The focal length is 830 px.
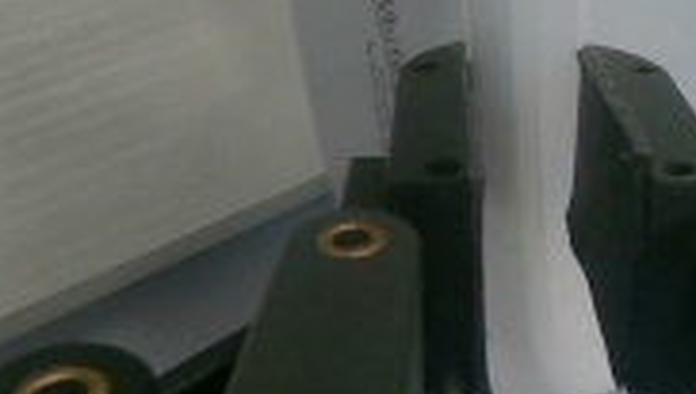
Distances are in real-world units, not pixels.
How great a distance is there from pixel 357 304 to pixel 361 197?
20 mm

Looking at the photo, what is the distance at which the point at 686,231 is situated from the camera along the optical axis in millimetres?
76

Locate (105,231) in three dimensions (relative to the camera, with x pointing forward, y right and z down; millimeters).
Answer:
(161, -44, 6)

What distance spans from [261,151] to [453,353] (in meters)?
0.10

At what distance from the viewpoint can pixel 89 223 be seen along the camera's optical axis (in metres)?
0.16

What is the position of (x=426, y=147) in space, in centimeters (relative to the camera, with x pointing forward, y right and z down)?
(8.5, 0.8, -0.5)

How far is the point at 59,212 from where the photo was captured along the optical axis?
162 mm

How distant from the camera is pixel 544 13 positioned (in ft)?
0.33

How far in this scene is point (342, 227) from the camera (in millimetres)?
78

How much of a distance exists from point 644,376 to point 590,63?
0.127 ft

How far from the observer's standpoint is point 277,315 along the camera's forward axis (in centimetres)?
6.7

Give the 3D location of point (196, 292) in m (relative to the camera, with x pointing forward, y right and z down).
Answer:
(0.176, -0.029, 0.019)

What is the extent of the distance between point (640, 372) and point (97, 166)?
0.384 ft

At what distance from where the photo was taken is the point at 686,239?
7.6 cm

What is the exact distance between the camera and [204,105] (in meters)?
0.18

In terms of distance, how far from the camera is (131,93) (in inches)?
7.00

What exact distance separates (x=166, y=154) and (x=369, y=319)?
114mm
